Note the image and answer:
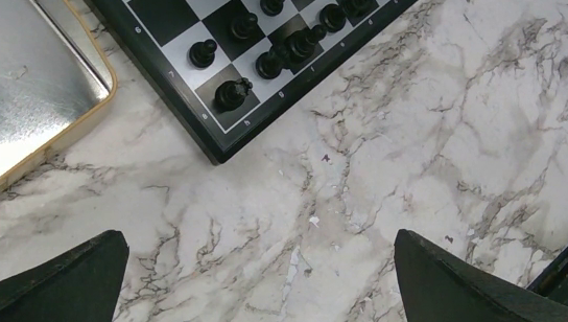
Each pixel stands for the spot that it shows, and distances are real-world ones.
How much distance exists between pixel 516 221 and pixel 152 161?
1.098ft

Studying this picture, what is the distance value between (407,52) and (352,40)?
0.067 metres

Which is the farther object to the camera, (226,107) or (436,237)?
(436,237)

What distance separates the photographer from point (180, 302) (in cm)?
28.5

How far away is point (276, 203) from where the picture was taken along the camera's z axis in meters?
0.319

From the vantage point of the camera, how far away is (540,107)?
445 millimetres

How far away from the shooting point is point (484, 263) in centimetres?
40.0

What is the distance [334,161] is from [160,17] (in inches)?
6.16

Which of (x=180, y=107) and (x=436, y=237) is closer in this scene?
(x=180, y=107)

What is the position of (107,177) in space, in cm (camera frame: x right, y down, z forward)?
(-10.7, 1.0, 27.3)

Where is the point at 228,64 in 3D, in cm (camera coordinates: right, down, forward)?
(-3.6, -6.2, 29.3)

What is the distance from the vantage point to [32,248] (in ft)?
0.829

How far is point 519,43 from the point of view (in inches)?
17.24

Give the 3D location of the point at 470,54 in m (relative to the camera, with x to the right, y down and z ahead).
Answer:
(0.166, -0.094, 0.409)

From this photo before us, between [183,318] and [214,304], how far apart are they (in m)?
0.022

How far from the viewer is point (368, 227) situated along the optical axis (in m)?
0.350

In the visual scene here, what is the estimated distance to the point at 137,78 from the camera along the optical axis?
0.933 feet

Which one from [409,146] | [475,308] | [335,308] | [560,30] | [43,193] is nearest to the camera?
[475,308]

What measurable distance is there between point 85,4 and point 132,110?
0.223 feet

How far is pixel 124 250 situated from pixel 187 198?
0.144 metres

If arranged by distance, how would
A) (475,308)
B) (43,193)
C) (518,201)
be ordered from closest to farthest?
(475,308) → (43,193) → (518,201)

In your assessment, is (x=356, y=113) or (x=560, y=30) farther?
(x=560, y=30)

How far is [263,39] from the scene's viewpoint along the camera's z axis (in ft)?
0.999
